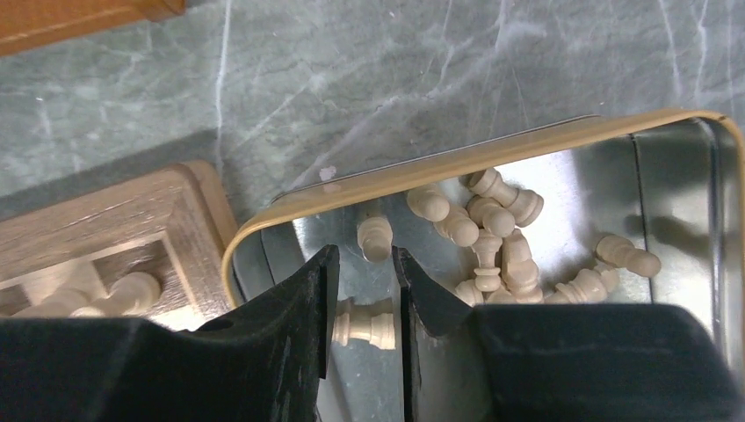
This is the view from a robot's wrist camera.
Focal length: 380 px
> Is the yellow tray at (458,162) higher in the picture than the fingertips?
yes
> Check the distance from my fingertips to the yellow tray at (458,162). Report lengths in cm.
~5.1 cm
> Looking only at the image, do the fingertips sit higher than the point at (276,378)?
yes
